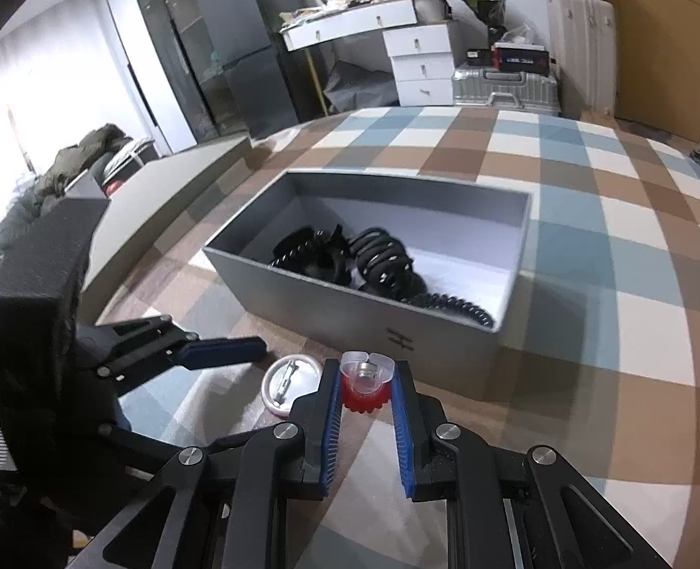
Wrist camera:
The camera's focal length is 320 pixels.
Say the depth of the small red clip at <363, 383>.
11.3 centimeters
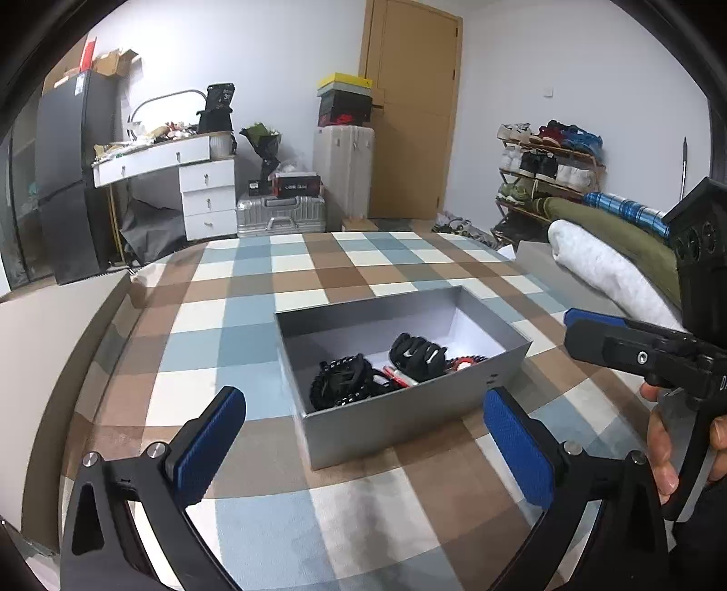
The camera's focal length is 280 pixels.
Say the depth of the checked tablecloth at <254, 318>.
29.5 centimeters
